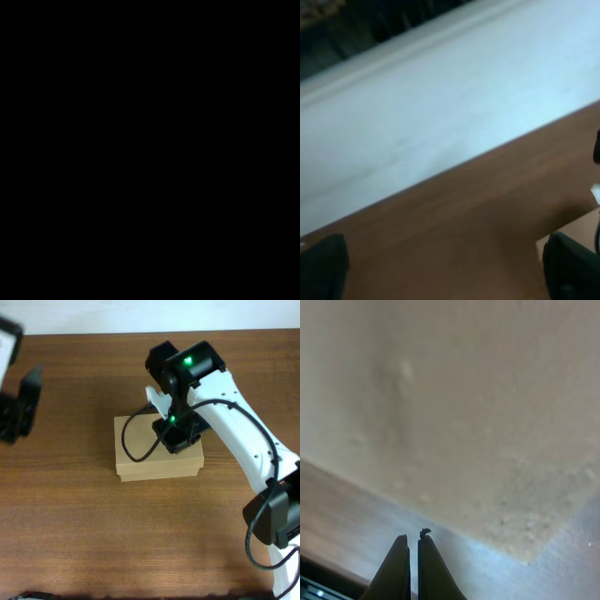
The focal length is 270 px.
distance from pixel (350, 556) to pixel (333, 529)?
(1) 2 in
(2) 3 in
(1) 2 in

Pixel (333, 529) vs pixel (406, 565): is the first one farther from the camera?
(1) No
(2) Yes
(2) Yes

Distance of pixel (350, 556) from the lens?
(1) 23 in
(2) 13 in
(2) 13 in

Range to pixel (382, 537)?
(1) 22 in
(2) 12 in
(2) 12 in

From pixel (382, 537), how far is pixel (523, 570)?
(1) 7 in
(2) 13 in
(1) 7 in

Quick one: depth of pixel (342, 555)?
(1) 13 in
(2) 9 in
(3) 6 in
(1) 13 in

